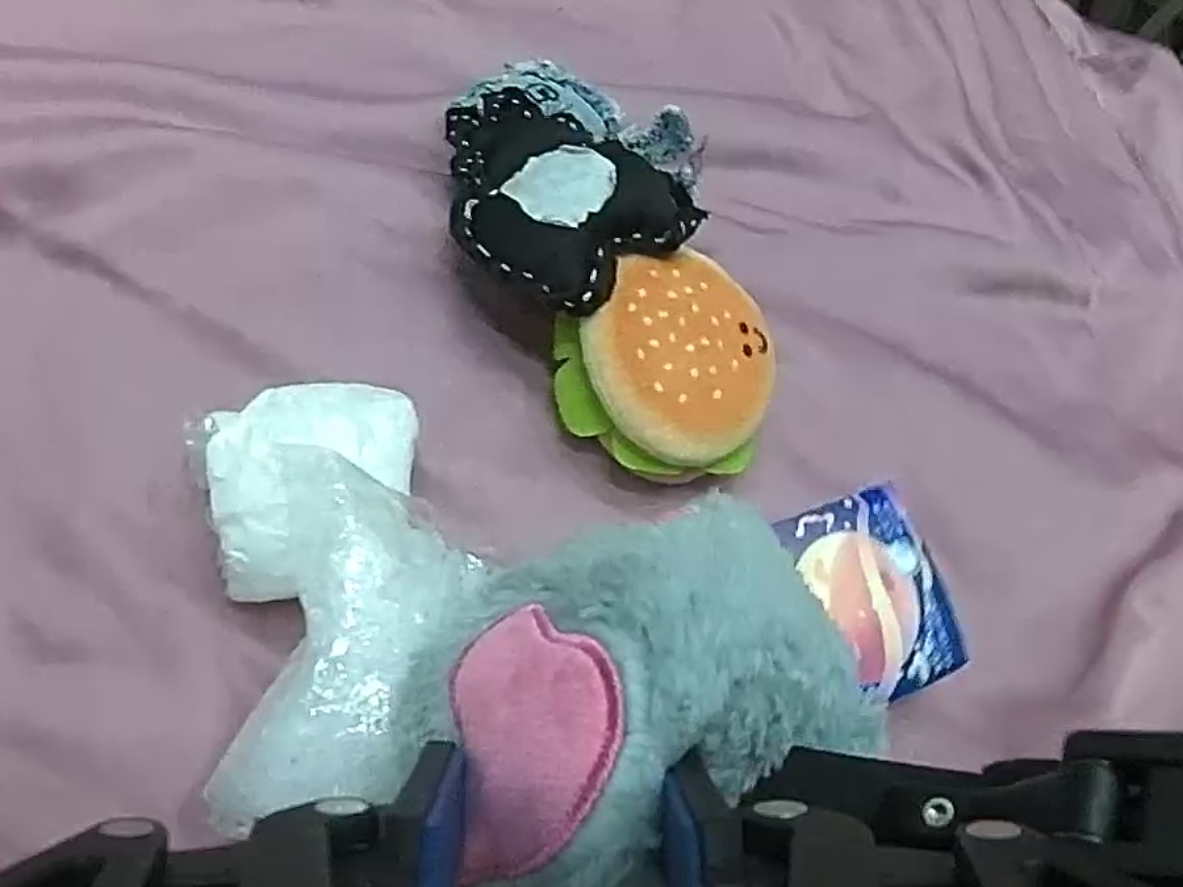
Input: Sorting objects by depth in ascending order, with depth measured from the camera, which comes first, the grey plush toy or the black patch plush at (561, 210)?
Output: The grey plush toy
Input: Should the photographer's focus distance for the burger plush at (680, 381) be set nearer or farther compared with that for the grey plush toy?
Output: Farther
